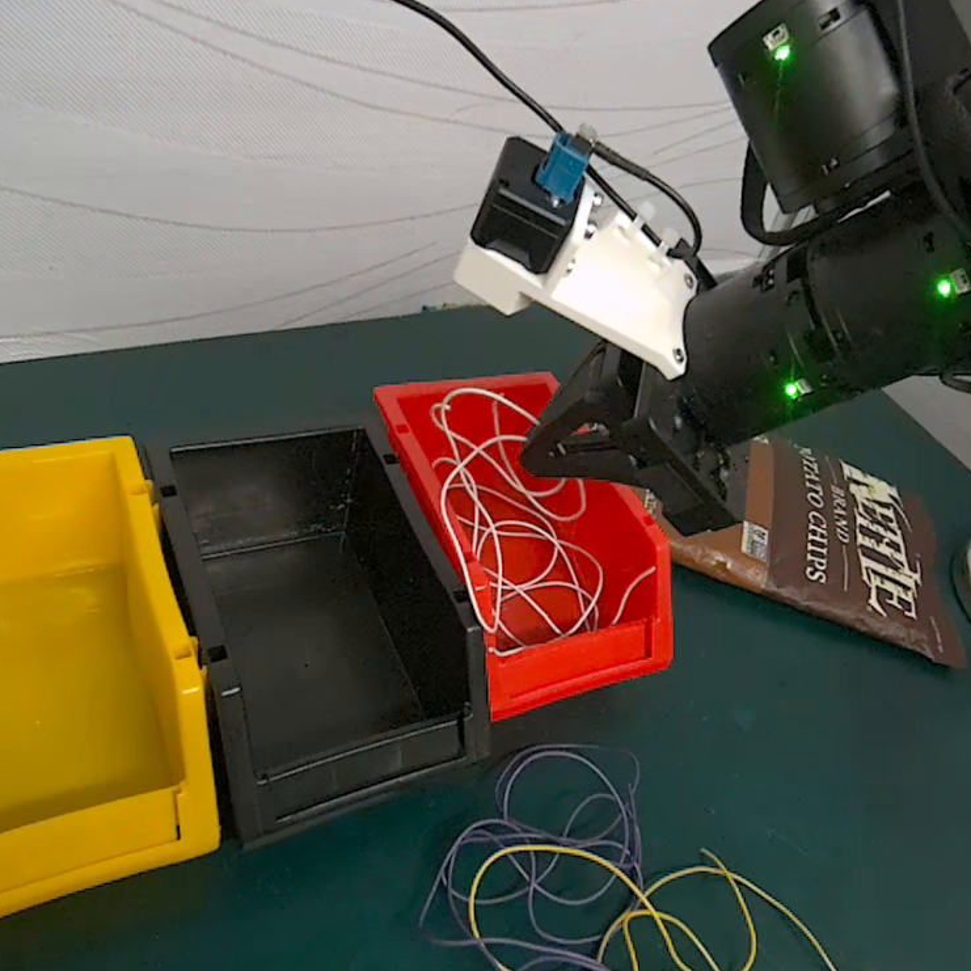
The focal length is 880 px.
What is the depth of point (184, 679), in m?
0.343
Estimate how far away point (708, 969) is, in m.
0.405
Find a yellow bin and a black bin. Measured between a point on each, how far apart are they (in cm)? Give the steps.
Yellow bin: pixel (15, 665), depth ≈ 41.2 cm
Black bin: pixel (320, 587), depth ≈ 48.7 cm
Difference in the image plane ≈ 13.0 cm
Depth difference = 48.7 - 41.2 = 7.5 cm
Straight-line distance = sqrt(difference in the image plane^2 + depth difference^2) = sqrt(13.0^2 + 7.5^2) = 15.0 cm
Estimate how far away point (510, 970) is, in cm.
37.8
